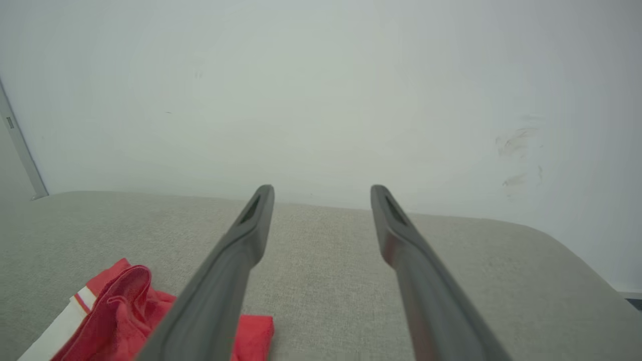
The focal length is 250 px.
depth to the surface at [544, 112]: 19.4in
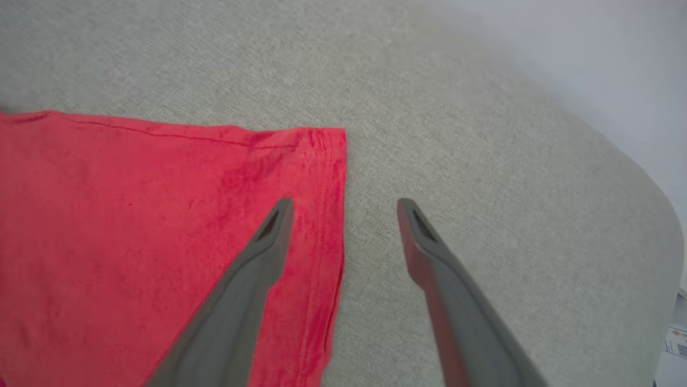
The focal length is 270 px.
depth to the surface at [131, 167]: 6.6in
